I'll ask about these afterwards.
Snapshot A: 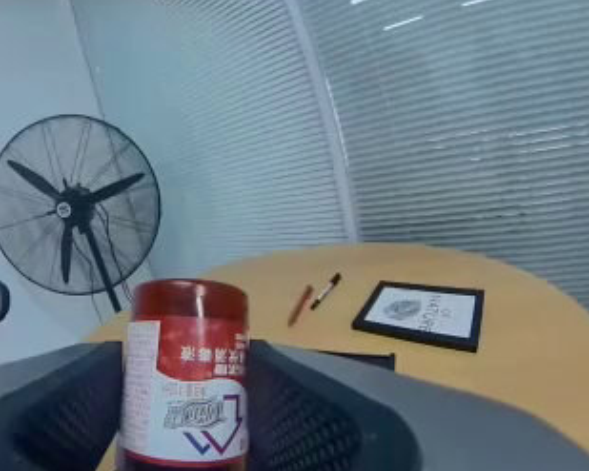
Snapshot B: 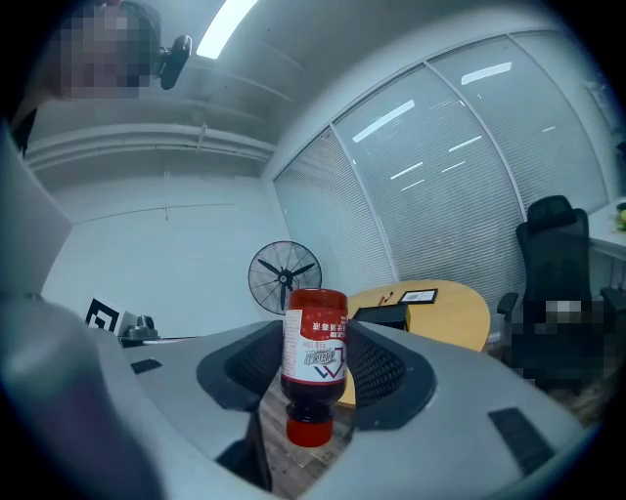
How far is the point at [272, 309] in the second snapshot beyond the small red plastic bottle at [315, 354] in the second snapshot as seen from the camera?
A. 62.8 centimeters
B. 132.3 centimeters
B. 132.3 centimeters

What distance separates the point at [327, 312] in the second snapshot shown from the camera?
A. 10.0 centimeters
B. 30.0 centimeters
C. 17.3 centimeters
A. 10.0 centimeters

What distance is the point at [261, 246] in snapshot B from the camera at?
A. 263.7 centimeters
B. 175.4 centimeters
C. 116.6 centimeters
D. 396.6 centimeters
B. 175.4 centimeters

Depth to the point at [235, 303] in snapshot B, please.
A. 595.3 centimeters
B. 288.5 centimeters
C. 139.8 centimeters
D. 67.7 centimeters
C. 139.8 centimeters

